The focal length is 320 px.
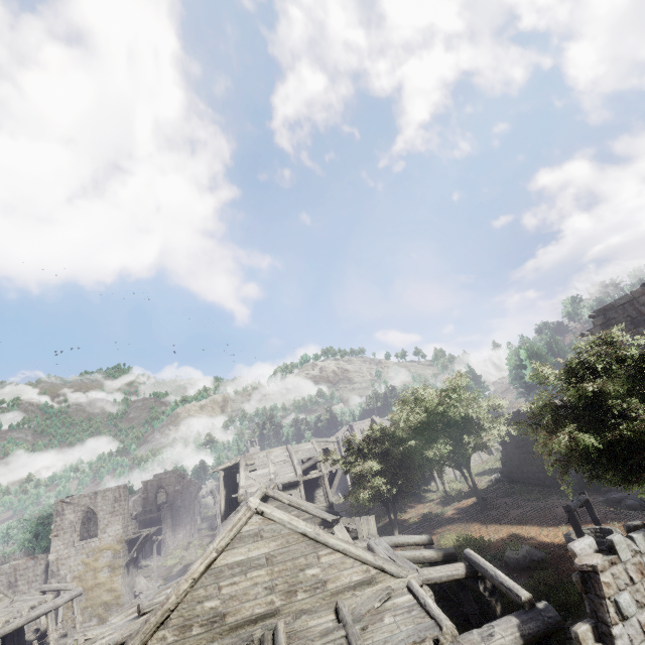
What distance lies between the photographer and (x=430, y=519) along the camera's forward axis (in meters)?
22.7

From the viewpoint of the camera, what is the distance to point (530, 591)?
11836 mm

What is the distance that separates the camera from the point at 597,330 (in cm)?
1731

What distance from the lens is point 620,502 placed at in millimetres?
16875

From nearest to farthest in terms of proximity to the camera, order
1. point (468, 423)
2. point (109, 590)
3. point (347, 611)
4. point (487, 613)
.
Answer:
1. point (347, 611)
2. point (487, 613)
3. point (468, 423)
4. point (109, 590)

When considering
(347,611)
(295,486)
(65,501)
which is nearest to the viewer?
(347,611)

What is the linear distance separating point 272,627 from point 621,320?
1990 centimetres

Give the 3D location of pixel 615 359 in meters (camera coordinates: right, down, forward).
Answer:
(9.26, 1.16, 10.20)

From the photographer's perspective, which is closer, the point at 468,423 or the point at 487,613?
the point at 487,613

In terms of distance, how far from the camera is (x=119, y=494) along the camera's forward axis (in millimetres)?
33531

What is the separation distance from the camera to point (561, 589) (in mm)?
11609

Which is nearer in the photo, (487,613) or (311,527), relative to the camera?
(311,527)

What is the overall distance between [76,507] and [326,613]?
35169 millimetres

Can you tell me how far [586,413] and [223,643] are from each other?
13.5m

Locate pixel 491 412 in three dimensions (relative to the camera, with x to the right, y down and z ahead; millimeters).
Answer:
(21019, 11231, 40156)

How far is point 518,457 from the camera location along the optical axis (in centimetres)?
2359

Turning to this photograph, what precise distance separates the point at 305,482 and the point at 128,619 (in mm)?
19287

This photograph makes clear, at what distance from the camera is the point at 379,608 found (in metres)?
9.25

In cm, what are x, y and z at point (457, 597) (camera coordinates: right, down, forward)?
(568, 1160, 1362)

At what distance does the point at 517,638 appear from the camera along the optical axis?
26.1 ft

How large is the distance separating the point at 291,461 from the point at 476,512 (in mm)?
15196

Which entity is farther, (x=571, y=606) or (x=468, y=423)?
(x=468, y=423)

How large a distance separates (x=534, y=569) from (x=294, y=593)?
10147mm
